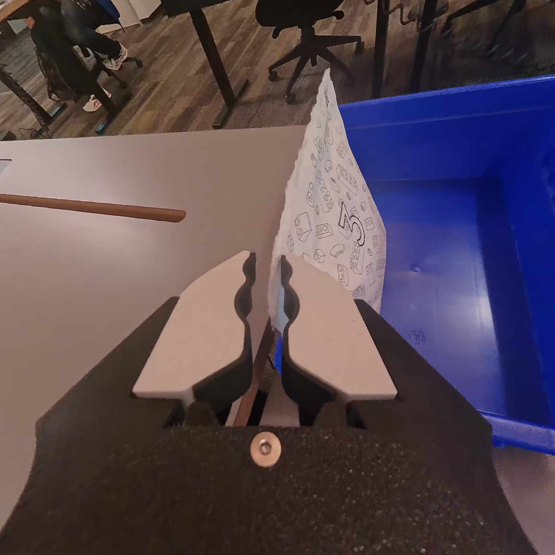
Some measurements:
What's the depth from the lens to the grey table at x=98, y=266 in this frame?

32.6 cm.

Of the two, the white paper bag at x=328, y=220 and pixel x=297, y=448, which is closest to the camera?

Pixel x=297, y=448.

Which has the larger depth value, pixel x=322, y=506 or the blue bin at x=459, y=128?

The blue bin at x=459, y=128.

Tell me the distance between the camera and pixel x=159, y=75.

252.9 cm.

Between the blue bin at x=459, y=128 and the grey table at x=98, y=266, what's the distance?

45.1 cm.

